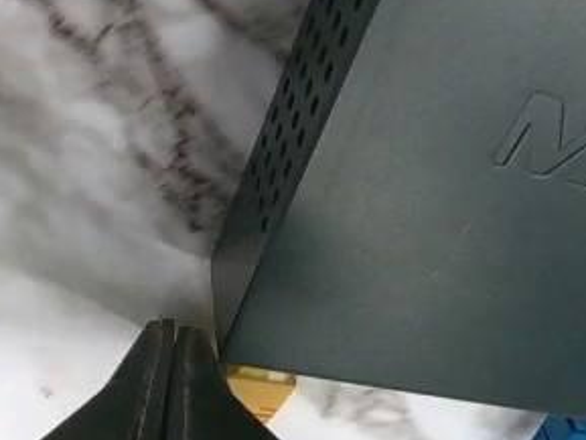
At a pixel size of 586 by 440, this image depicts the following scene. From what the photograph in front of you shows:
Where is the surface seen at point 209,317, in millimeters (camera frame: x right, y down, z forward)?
(-16, 19, 152)

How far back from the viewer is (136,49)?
4.61 inches

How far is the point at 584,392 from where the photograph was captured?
138mm

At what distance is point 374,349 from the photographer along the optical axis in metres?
0.12

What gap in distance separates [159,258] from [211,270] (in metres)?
0.01

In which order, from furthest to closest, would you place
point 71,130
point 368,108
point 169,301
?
point 169,301, point 71,130, point 368,108

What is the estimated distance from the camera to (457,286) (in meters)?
0.12

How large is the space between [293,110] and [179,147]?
23 millimetres

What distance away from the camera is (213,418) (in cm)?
9.5

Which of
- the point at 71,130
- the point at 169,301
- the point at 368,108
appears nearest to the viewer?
the point at 368,108

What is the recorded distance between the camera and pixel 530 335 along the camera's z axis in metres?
0.13

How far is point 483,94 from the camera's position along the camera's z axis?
0.10 m

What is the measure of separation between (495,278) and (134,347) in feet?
0.18

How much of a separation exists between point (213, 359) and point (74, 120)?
43mm

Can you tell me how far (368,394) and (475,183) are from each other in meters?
0.08

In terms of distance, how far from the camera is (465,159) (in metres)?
0.11

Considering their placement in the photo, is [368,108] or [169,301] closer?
[368,108]

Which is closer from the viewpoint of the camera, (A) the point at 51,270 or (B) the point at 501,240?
(B) the point at 501,240

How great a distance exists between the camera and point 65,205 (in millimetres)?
132

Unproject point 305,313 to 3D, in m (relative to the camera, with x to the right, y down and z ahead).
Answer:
(0.002, 0.014, 0.119)

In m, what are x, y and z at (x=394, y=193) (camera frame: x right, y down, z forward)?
(0.013, -0.003, 0.109)

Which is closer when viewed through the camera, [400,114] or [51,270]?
[400,114]

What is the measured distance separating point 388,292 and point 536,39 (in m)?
0.04
